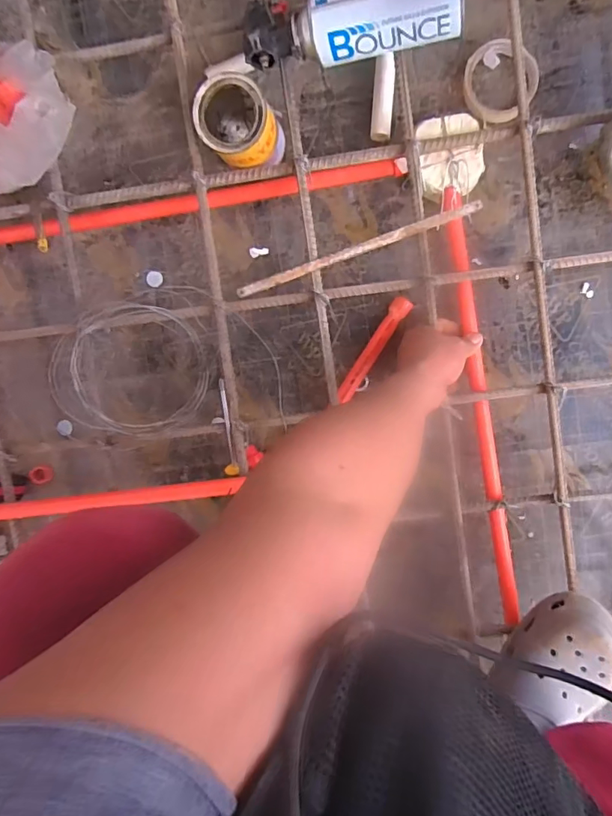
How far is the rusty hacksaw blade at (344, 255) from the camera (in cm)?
59.1
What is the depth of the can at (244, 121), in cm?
60.1
